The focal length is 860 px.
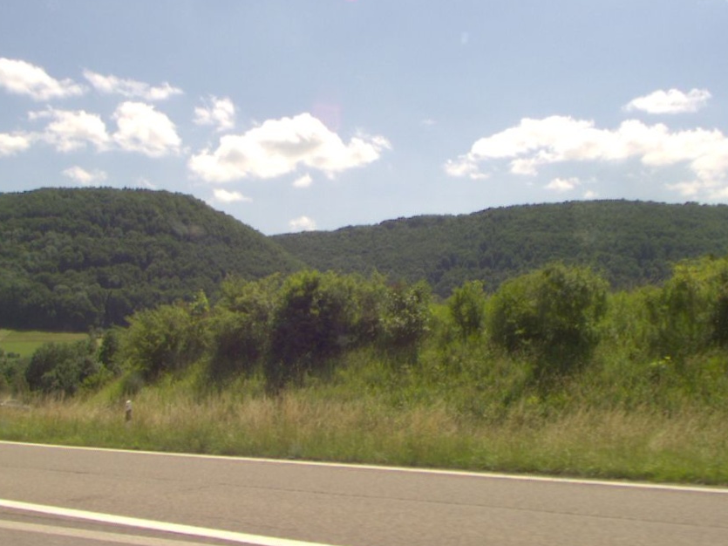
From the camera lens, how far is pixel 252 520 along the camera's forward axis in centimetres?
858

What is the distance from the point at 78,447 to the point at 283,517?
10773mm

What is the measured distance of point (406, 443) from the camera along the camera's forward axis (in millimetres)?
14711

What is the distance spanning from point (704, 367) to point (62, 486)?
1979 centimetres

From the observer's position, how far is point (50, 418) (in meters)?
20.6

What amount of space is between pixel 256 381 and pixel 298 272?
14.8 feet

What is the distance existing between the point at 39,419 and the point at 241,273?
50.0ft

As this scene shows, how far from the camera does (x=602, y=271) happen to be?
28.7m

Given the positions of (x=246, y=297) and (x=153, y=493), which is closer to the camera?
(x=153, y=493)

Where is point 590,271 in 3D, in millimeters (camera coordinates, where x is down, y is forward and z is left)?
(24, 28479, -7136)

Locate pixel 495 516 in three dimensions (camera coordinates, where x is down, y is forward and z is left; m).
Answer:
(2.50, 9.12, -1.39)

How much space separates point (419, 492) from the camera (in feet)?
36.5

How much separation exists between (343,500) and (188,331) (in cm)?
2744

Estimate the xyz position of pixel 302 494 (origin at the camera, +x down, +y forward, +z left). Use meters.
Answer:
(2.72, 10.71, 0.80)

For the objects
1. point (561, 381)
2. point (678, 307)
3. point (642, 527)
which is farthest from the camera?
point (678, 307)

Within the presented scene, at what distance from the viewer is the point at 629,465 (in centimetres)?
1273

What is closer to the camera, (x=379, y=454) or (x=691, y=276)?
(x=379, y=454)

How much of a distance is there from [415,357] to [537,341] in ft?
13.6

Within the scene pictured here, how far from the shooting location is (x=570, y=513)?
31.3ft

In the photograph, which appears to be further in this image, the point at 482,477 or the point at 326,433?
the point at 326,433

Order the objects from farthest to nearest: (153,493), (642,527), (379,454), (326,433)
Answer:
(326,433)
(379,454)
(153,493)
(642,527)

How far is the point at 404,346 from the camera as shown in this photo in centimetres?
3078

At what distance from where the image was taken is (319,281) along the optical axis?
107 ft
